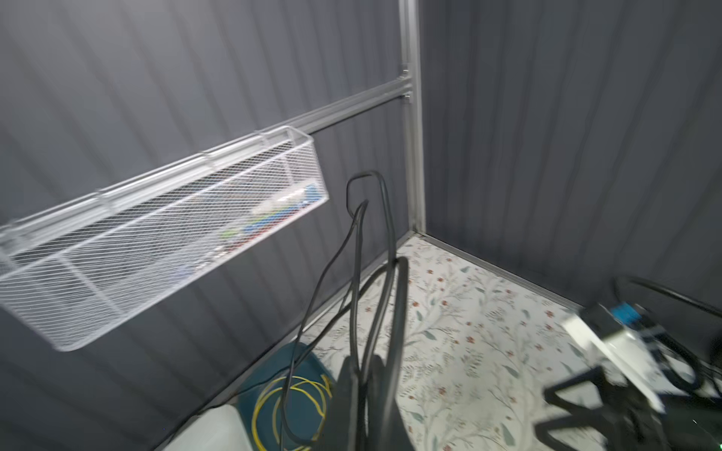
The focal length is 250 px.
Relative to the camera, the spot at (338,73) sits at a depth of 54.5 centimetres.
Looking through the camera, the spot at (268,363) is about 55.1 centimetres away.
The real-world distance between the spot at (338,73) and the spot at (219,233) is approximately 39.4 centimetres.
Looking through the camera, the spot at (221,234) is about 38.1 centimetres away.
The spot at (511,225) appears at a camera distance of 67.4 centimetres.
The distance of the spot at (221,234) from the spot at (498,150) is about 61.1 centimetres.
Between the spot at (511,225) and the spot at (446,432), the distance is 47.9 centimetres.
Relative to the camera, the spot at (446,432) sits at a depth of 45.8 centimetres.
